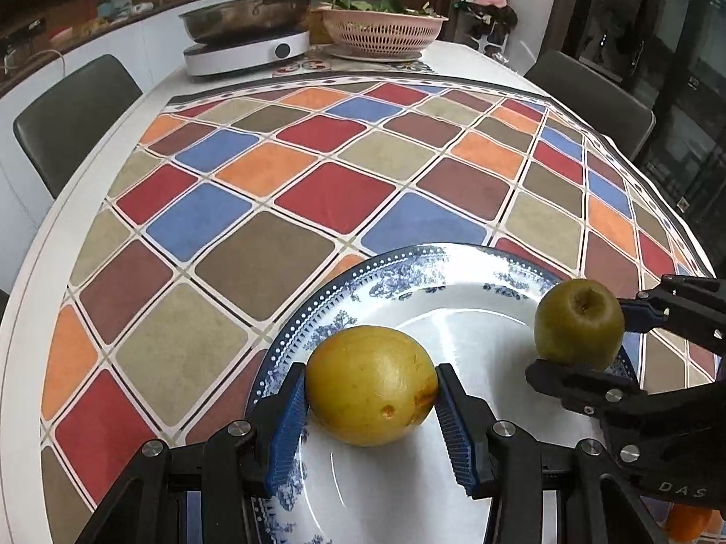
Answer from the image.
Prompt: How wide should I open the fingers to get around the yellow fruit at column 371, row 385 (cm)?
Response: roughly 4.6 cm

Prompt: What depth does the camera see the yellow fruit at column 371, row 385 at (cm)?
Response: roughly 9.1 cm

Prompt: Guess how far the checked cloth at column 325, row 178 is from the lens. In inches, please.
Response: roughly 9.0 in

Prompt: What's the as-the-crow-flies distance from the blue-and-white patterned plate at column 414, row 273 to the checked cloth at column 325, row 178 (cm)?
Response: roughly 11.6 cm

